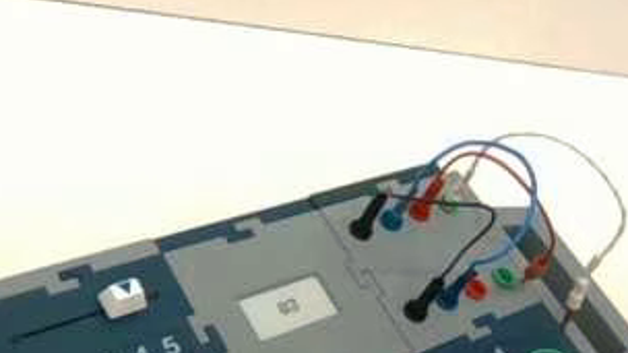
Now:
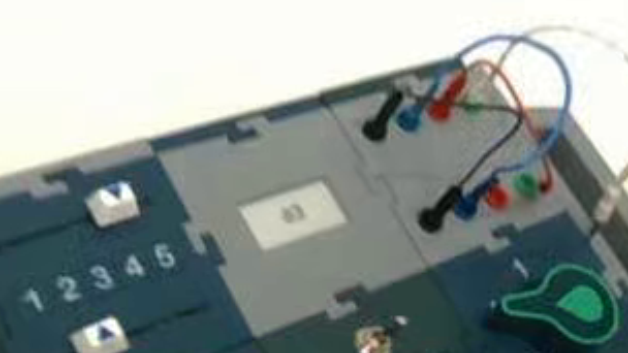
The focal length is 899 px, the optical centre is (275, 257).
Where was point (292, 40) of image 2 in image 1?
[280, 151]
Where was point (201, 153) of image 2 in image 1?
[202, 252]
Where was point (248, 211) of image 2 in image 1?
[247, 305]
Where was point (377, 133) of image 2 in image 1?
[363, 231]
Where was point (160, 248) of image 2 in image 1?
[166, 339]
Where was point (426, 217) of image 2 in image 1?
[411, 308]
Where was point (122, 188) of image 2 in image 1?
[132, 284]
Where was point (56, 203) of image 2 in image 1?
[70, 298]
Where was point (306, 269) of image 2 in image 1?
out of view
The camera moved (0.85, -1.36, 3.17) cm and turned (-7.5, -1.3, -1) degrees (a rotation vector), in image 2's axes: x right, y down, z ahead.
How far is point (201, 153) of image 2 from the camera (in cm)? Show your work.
Same point in image 1: (202, 252)
Lens distortion: small
With the camera's turn undone = (202, 252) rotated by (7.5, 1.3, 1) degrees = (223, 133)
Parallax in x = 223 - 201 = 22 px
Pixels from centre = 223 - 275 = -52 px
Depth = (focal length * move right - pixels from centre * move ahead) / parallax = (899 * 0.85 - (-52) * 3.17) / 22 = (764.15 - (-164.84)) / 22 = 928.99 / 22 = 42.2 cm
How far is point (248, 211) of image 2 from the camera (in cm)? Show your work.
Same point in image 1: (247, 305)
Lens distortion: small
With the camera's turn undone = (247, 305) rotated by (7.5, 1.3, 1) degrees = (268, 187)
Parallax in y = 187 - 211 = -24 px
Pixels from centre = 187 - 257 = -70 px
Depth = (focal length * move down - pixels from centre * move ahead) / parallax = (899 * (-1.36) - (-70) * 3.17) / (-24) = (-1222.64 - (-221.9)) / (-24) = -1000.74 / (-24) = 41.7 cm
